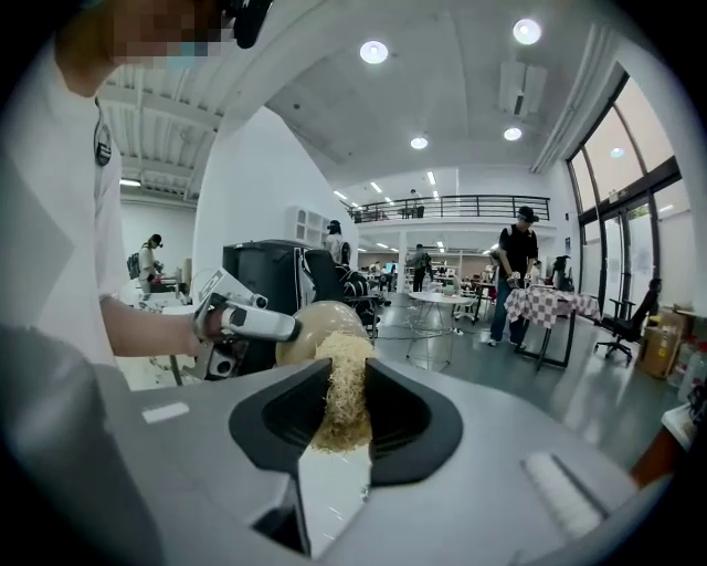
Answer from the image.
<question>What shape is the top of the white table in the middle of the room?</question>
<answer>Round.</answer>
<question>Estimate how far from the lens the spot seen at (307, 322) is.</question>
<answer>0.16 meters</answer>
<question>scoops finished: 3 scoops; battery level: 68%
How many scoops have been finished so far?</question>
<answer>3 scoops.</answer>
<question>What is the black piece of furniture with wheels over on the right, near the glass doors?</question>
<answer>It is an office chair.</answer>
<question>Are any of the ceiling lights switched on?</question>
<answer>Yes, several are.</answer>
